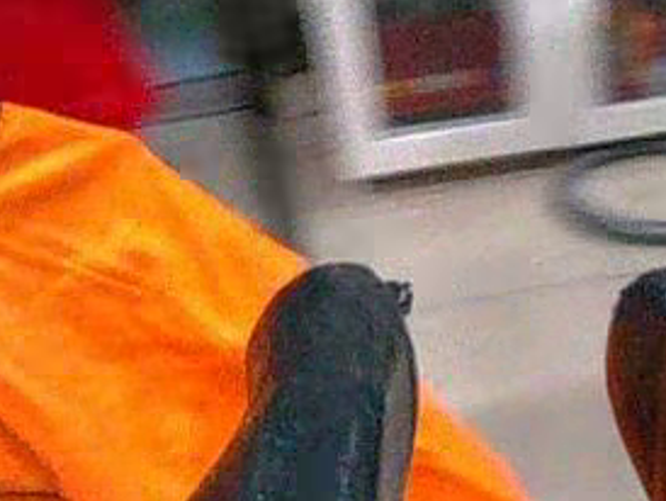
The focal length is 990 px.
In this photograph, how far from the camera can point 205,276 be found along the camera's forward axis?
1.333ft

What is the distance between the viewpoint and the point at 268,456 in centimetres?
6.9

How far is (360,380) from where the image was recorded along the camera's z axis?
77 mm

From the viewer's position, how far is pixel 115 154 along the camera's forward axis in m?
0.394

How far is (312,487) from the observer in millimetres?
66

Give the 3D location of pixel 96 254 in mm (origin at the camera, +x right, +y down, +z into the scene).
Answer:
(-89, 1, 385)

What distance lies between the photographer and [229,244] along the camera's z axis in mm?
418

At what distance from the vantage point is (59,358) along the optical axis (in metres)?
0.384

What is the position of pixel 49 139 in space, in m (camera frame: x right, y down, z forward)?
(-0.104, -0.041, 0.375)

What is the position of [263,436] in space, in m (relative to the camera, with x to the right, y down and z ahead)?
(-0.005, 0.013, 0.071)

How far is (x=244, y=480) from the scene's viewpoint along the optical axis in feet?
0.221

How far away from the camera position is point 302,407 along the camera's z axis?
74 millimetres
